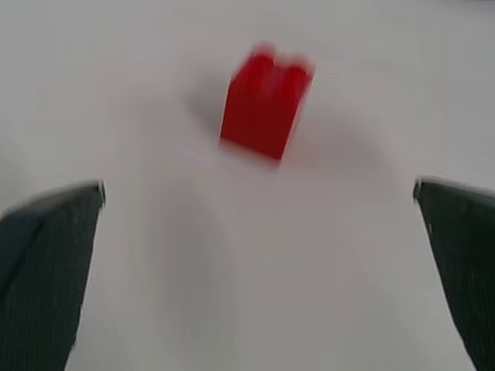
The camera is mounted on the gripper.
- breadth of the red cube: 3.2cm
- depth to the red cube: 20.3cm
